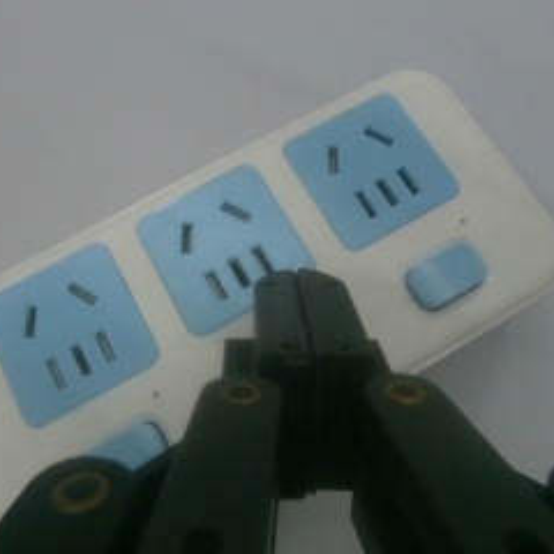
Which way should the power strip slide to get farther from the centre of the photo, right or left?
right
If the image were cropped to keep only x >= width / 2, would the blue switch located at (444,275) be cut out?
no
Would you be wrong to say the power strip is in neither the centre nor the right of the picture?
yes
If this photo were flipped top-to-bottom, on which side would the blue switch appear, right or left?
right
